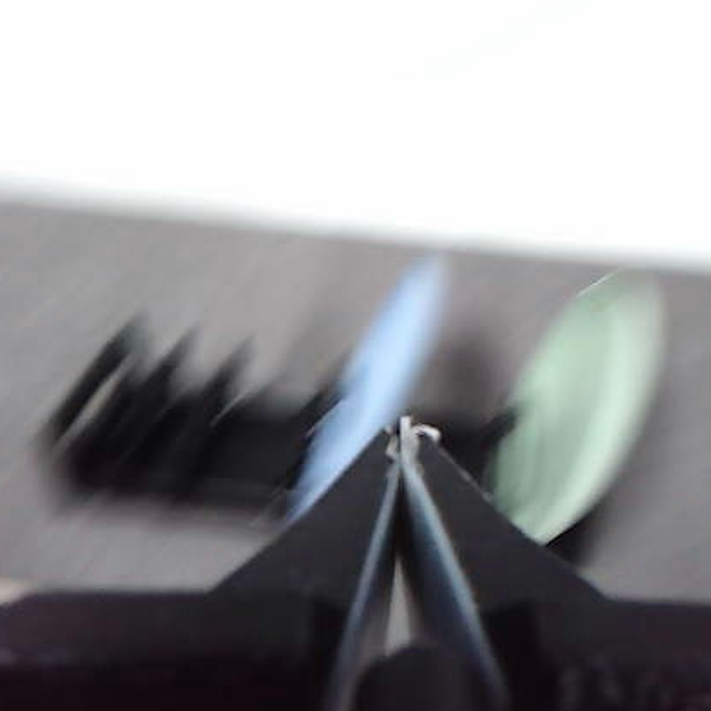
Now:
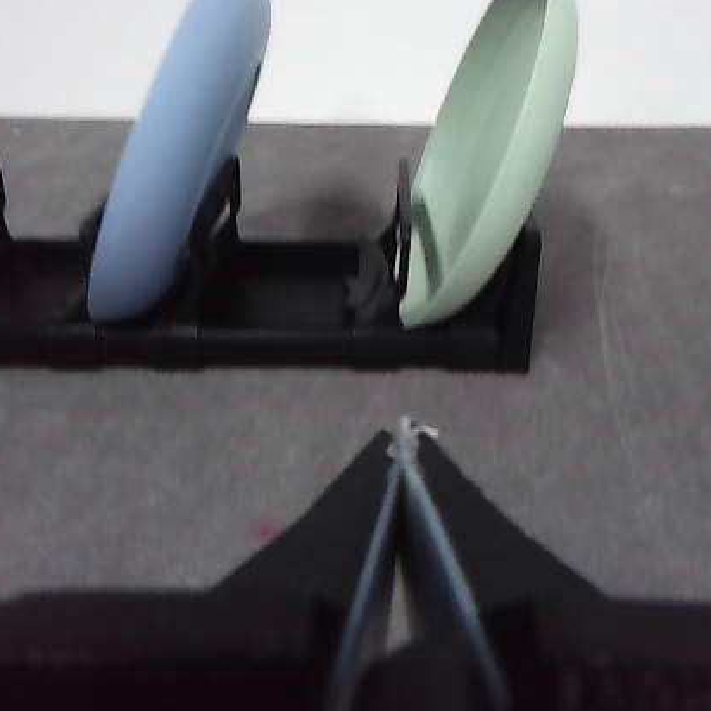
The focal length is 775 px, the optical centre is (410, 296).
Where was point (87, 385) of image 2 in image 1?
hidden
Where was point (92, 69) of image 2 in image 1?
[298, 184]
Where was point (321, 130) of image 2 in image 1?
[473, 251]
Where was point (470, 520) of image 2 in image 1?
on the gripper
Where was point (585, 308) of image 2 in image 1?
[655, 503]
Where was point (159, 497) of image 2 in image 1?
hidden
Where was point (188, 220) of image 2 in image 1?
hidden
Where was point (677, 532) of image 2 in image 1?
out of view
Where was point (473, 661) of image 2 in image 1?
on the gripper
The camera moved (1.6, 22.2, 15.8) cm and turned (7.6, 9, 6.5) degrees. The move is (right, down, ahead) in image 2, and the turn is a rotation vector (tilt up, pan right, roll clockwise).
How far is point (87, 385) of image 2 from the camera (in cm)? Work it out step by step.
In image 1: hidden, so can't triangulate
Depth by eye ≈ 37.9 cm
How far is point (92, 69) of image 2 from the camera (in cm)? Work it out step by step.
In image 1: (298, 184)
Lens distortion: small
With the camera's turn undone = (298, 184) rotated by (-7.6, -9, -6.5) degrees = (165, 306)
Shift in y = 306 - 69 = 237 px
Pixels from centre = 306 - 296 = 10 px
Depth = (focal length * move down - pixels from centre * move ahead) / shift = (775 * 22.2 - 10 * 15.8) / 237 = (17205 - 158) / 237 = 17047 / 237 = 71.9 cm
